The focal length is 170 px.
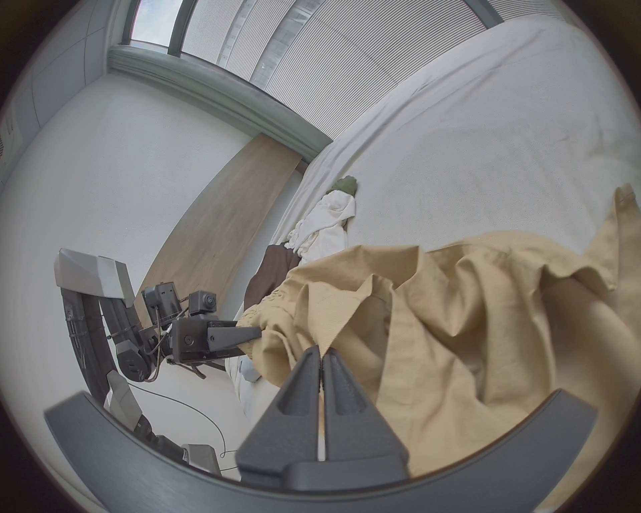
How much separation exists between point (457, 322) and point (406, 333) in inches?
1.39

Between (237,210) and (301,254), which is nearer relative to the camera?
(301,254)

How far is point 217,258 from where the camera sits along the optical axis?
775 mm

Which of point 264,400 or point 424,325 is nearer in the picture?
point 424,325

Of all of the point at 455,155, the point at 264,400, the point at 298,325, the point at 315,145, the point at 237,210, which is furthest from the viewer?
the point at 315,145

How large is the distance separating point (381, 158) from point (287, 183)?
0.959 metres

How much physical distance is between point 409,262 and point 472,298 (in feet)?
0.189

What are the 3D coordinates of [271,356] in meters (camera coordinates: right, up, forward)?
(-0.043, -0.090, 0.140)

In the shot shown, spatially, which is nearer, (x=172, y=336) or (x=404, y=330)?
(x=404, y=330)

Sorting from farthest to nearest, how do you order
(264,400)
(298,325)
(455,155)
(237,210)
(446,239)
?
1. (237,210)
2. (264,400)
3. (455,155)
4. (446,239)
5. (298,325)

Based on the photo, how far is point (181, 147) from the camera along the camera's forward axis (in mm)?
815

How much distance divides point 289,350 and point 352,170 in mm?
498

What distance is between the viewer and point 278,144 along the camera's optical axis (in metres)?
1.158

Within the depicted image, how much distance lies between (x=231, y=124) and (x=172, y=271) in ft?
3.878

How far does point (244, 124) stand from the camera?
1045 mm

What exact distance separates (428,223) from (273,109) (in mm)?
1263

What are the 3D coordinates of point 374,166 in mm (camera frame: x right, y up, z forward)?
(133, 218, 376)

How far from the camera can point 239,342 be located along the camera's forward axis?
15.8cm

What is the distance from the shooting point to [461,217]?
0.515 feet

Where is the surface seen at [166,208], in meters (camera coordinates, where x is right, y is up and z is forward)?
(-0.823, 0.259, 0.718)

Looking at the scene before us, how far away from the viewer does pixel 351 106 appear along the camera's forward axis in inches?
35.29

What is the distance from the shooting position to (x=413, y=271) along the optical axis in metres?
0.133

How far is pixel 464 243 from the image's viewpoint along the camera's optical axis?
109mm
